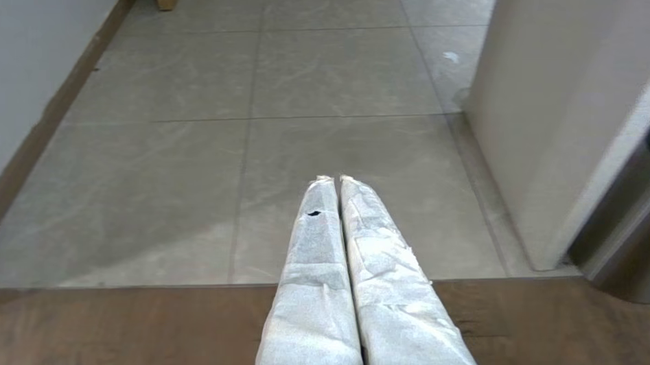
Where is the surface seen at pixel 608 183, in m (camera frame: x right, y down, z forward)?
(0.493, 0.004, 0.811)

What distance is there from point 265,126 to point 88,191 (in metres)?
0.536

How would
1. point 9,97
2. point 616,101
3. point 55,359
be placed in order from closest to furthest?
point 616,101, point 55,359, point 9,97

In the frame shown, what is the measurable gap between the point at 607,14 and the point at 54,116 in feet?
4.669

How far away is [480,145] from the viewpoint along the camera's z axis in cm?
131.4

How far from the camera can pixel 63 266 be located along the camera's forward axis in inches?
38.19

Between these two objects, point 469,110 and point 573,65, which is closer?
point 573,65

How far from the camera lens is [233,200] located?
1140mm

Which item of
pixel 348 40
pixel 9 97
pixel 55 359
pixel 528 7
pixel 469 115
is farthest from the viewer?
pixel 348 40

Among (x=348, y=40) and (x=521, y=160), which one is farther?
(x=348, y=40)

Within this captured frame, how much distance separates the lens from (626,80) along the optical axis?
2.356 feet

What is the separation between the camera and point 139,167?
1.226 m

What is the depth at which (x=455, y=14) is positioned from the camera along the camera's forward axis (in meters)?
1.966

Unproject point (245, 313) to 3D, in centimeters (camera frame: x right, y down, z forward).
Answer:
(-16.7, 27.2, 90.0)

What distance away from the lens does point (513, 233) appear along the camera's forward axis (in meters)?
1.079

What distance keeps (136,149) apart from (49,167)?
0.792 ft

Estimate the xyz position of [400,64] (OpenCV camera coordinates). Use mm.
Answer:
(265, -418, 1658)

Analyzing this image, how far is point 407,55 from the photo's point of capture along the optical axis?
1701 mm

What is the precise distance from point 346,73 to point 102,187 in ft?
2.936

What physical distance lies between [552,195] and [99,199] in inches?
41.98

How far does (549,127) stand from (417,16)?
45.86 inches

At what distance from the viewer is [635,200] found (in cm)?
85.1

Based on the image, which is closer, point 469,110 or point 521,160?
point 521,160
